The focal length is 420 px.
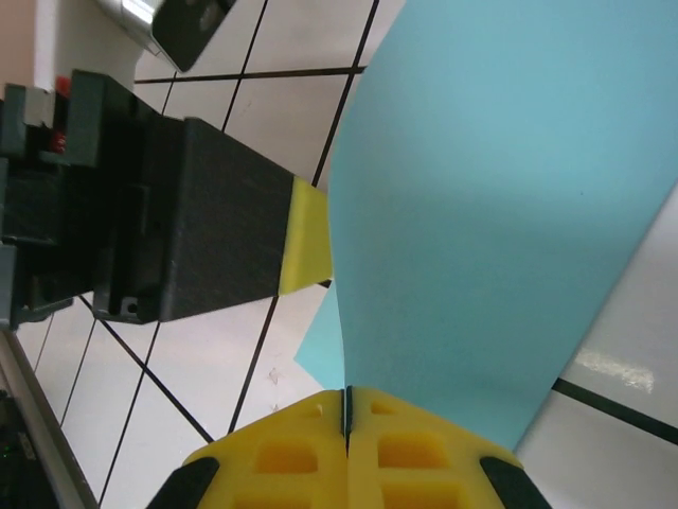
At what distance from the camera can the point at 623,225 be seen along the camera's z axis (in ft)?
0.386

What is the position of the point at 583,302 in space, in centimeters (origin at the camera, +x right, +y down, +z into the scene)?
(7.1, 1.3, 12.1)

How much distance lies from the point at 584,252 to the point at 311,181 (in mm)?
125

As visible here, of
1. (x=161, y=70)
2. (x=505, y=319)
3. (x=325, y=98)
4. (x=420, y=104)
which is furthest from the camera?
(x=161, y=70)

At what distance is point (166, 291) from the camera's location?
0.120 meters

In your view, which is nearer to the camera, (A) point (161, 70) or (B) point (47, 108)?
(B) point (47, 108)

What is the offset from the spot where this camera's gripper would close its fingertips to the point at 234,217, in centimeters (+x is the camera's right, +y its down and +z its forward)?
(-3.2, -4.6, 2.8)

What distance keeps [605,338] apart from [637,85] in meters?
0.075

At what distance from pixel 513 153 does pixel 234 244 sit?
98 mm

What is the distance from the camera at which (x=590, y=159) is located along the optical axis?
0.126 meters

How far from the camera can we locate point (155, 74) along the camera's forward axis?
36.3 centimetres

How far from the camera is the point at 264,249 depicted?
4.82 inches

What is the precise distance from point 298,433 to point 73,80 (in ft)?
0.325

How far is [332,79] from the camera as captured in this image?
212 millimetres

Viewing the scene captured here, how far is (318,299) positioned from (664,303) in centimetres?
12.4

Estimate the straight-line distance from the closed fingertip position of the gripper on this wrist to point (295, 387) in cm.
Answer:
9.9

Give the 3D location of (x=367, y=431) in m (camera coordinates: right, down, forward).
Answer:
(0.005, 0.029, 0.071)

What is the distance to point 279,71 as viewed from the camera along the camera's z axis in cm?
24.3

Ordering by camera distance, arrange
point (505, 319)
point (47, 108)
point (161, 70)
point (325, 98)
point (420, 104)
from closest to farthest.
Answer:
point (47, 108) → point (505, 319) → point (420, 104) → point (325, 98) → point (161, 70)

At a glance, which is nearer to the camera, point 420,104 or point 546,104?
point 546,104

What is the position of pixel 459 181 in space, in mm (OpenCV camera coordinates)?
(45, -29, 155)

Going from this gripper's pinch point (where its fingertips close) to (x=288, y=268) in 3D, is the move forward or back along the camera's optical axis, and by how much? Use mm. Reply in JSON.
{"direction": "forward", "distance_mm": 31}

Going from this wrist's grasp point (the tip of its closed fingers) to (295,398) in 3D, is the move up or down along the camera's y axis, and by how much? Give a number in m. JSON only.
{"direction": "down", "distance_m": 0.027}

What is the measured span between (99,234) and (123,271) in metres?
0.014

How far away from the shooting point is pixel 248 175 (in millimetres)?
120

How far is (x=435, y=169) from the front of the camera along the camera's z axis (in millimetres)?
163
